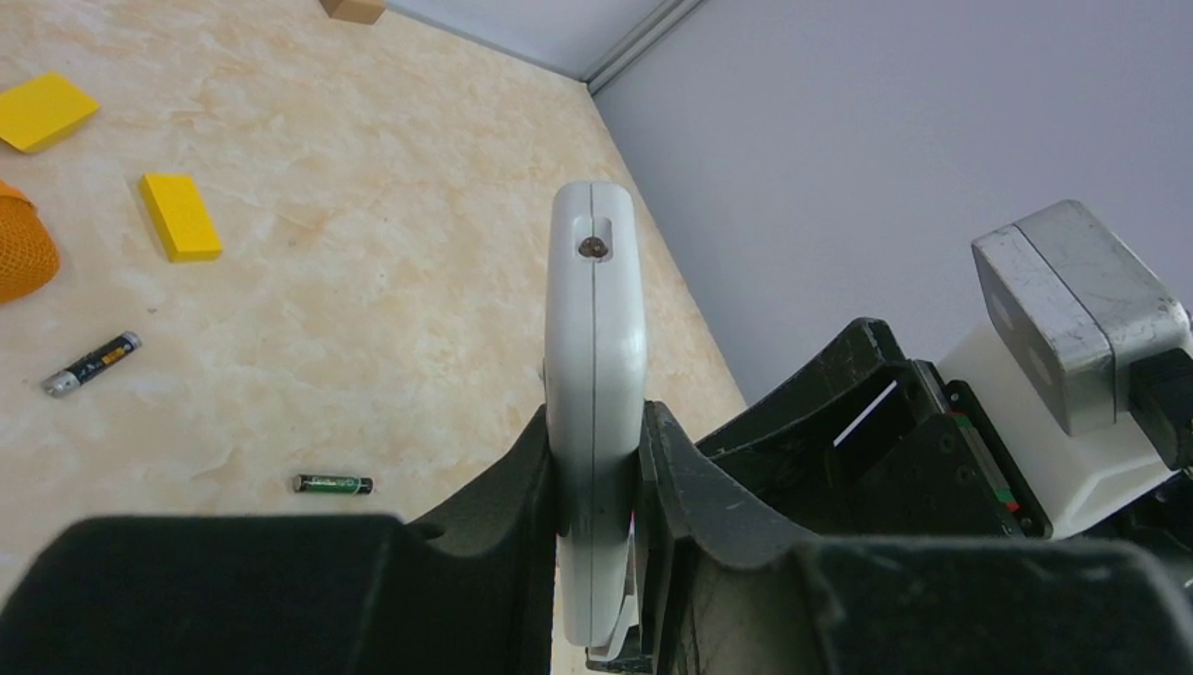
Lengthwise, the yellow block at 184,225 comes in at around five centimetres.
Out of the yellow block at 184,225 and the battery at 117,348, the one further from the camera is the yellow block.
